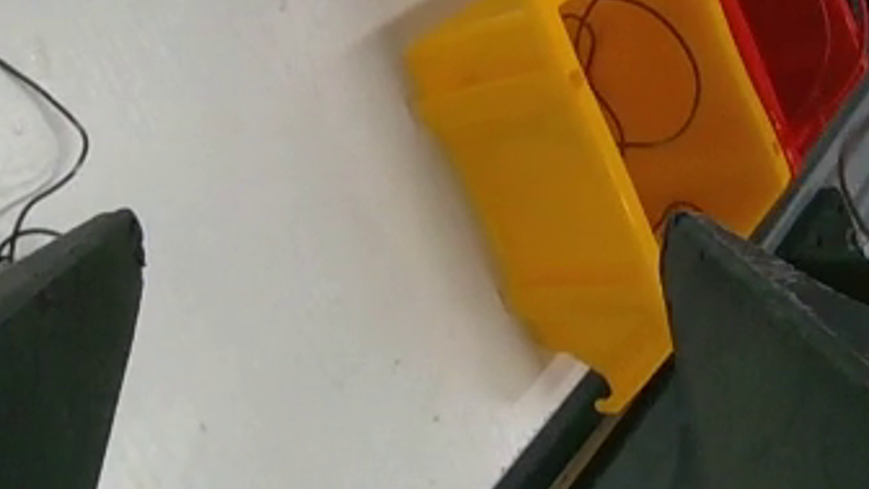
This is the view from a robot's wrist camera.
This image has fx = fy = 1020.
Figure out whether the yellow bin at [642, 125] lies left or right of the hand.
Right
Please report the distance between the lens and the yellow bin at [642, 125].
18.7 inches
